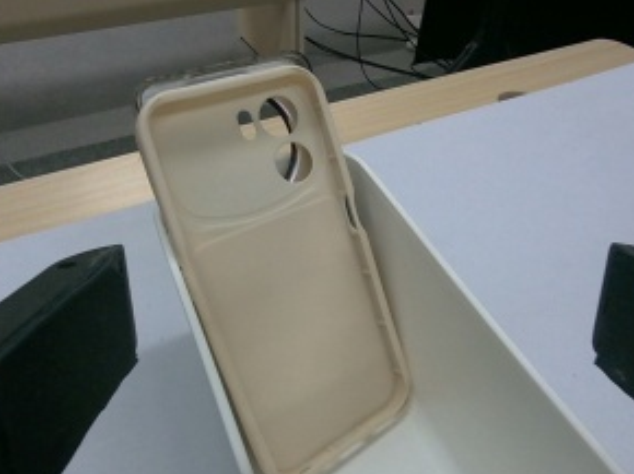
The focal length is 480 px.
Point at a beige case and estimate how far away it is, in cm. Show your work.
Pixel: (250, 180)
Endpoints: (216, 76), (343, 457)
Size in pixels = √((343 - 216)² + (457 - 76)²) = 402 px
True size ≈ 17.5 cm
Depth = focal length × true size / size in pixels = 480 × 17.5 / 402 = 20.9 cm
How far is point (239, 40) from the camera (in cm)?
211.1
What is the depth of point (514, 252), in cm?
31.8
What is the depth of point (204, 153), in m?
0.188
